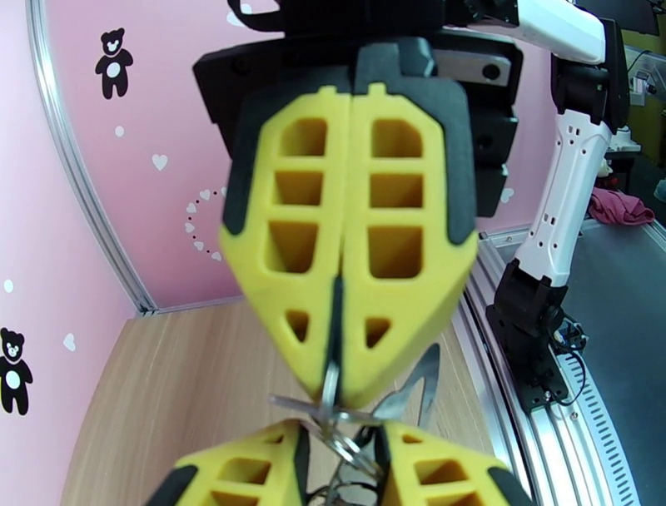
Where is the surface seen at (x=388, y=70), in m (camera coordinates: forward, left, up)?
(0.075, -0.012, 0.046)

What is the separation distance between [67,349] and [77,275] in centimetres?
16.1

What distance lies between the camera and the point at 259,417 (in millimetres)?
452

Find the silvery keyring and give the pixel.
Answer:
(346, 439)

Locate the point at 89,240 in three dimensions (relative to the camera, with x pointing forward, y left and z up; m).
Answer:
(0.630, 0.567, 0.046)

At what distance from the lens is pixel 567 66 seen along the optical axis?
25.8 cm

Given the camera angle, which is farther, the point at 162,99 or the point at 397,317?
the point at 162,99

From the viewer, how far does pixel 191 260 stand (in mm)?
732

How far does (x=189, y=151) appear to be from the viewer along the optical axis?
0.596 metres

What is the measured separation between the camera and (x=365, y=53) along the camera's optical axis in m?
0.077

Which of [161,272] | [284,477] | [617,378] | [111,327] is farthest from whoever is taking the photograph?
[161,272]

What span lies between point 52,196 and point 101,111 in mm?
206

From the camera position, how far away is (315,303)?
0.210 feet

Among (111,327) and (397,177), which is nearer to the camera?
(397,177)

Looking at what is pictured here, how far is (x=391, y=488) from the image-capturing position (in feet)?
0.214

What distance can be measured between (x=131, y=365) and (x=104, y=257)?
10.76 inches

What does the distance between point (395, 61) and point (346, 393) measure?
7.6 cm

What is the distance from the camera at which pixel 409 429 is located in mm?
81
